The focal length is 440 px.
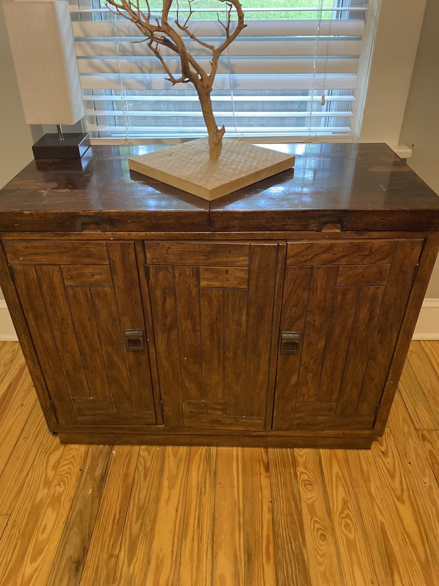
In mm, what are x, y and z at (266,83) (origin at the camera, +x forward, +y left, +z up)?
(1458, -156, 688)

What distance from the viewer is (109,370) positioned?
1.30 metres

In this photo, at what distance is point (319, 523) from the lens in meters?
1.28

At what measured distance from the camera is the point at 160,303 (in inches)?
46.1

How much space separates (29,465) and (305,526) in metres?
0.88

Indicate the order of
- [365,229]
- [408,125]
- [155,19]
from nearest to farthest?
[365,229] < [155,19] < [408,125]

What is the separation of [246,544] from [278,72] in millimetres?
1431

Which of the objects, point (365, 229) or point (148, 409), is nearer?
point (365, 229)

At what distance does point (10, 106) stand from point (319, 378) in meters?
1.31

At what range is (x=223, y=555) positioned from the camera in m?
1.21

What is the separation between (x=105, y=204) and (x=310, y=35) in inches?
34.0

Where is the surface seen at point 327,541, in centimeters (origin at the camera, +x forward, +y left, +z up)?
(124, -30, -69)

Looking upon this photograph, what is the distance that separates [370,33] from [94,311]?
119 cm

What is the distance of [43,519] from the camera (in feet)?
4.23

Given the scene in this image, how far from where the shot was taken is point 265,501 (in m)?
1.33

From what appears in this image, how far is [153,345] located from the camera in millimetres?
1252

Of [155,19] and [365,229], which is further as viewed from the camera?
[155,19]

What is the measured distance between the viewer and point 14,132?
1.50 meters

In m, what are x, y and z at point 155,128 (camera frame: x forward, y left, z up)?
(1.57, 0.23, 0.58)

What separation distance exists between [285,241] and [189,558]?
88cm

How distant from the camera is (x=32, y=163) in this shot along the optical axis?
1.32m

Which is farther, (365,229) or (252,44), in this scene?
(252,44)

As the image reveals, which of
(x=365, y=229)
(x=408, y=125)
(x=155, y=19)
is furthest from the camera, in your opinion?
(x=408, y=125)
